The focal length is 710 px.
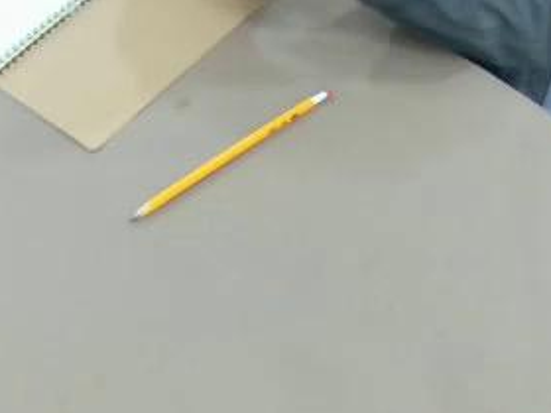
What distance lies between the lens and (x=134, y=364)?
445 millimetres

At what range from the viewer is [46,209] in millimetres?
511

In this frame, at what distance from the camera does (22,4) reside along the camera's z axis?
0.63 meters

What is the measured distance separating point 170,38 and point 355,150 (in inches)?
7.52

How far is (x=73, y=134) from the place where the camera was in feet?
1.79

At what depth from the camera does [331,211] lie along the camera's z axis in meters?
0.50

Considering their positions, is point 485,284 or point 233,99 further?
point 233,99

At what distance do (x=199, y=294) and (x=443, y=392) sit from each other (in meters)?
0.17

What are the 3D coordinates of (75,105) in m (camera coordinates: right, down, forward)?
(-0.159, -0.085, 0.562)

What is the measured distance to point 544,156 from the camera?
1.739 ft

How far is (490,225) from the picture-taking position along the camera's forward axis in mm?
497

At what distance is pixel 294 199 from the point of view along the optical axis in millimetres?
509

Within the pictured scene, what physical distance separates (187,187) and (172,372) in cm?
14.0

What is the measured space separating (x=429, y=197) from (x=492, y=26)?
5.90 inches

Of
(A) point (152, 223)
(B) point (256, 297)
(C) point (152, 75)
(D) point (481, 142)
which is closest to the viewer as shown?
(B) point (256, 297)

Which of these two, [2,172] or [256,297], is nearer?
[256,297]

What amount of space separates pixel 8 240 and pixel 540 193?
0.39 m

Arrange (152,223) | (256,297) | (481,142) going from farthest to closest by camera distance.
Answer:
(481,142)
(152,223)
(256,297)

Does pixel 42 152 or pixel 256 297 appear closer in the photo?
pixel 256 297

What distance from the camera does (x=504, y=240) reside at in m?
0.49

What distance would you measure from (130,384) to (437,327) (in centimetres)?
20.3

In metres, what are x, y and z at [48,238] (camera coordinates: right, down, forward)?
(-0.163, 0.020, 0.497)

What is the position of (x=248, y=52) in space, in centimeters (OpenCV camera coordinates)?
(-2.1, -12.9, 58.8)
